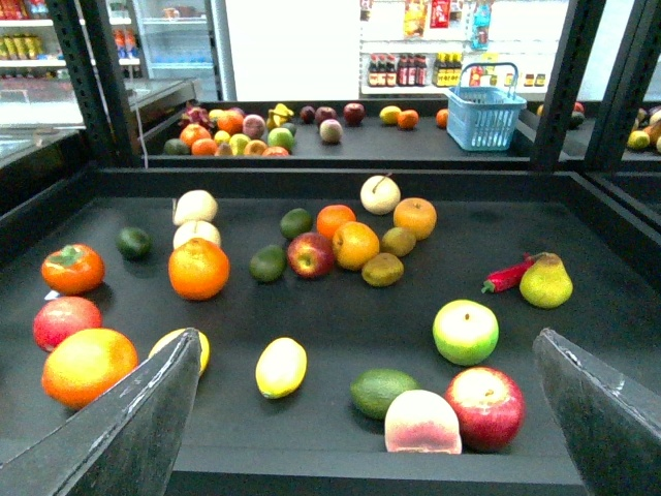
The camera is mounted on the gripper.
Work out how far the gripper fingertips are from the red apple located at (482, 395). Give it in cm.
40.7 cm

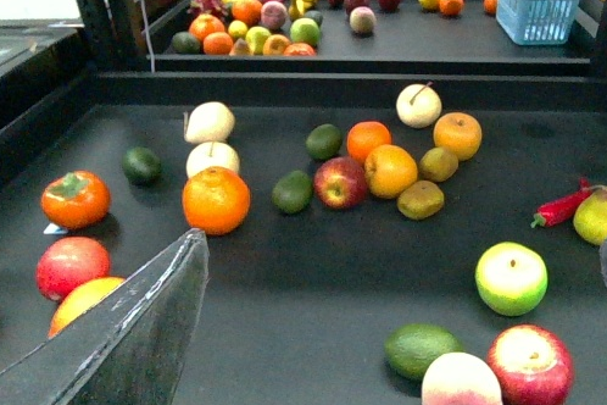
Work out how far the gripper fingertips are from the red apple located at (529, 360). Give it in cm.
43.7 cm

